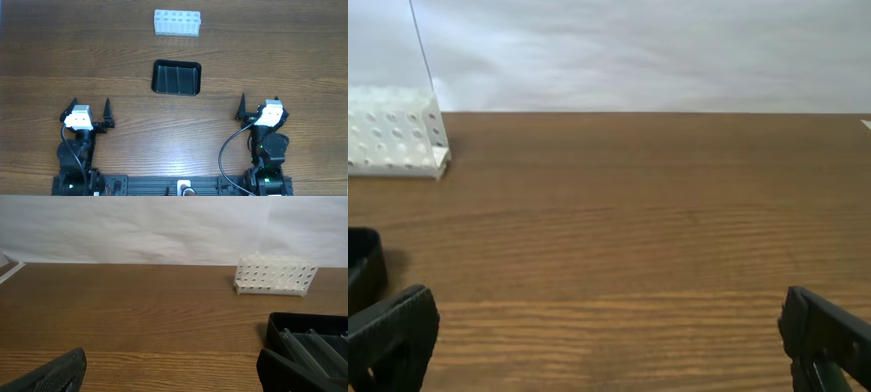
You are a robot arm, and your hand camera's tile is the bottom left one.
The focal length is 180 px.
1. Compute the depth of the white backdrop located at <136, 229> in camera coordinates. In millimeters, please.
567 mm
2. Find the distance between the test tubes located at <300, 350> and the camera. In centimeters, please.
30.0 cm
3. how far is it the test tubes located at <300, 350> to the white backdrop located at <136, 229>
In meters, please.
0.526 m
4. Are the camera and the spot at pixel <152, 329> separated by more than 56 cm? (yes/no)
No
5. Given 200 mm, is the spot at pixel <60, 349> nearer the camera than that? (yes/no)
No
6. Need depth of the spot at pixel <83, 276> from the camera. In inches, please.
21.7 in
